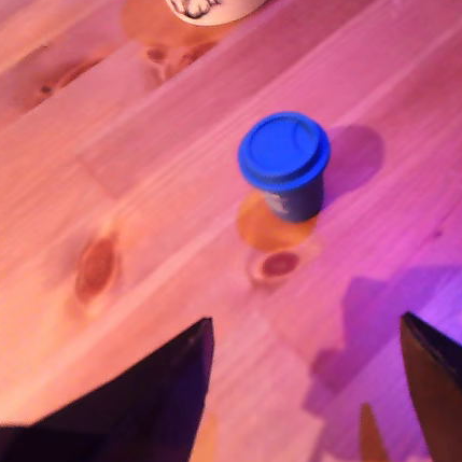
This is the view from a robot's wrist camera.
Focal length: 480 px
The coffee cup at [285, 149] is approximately 33 mm in width.
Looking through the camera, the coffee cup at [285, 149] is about 181 mm away.
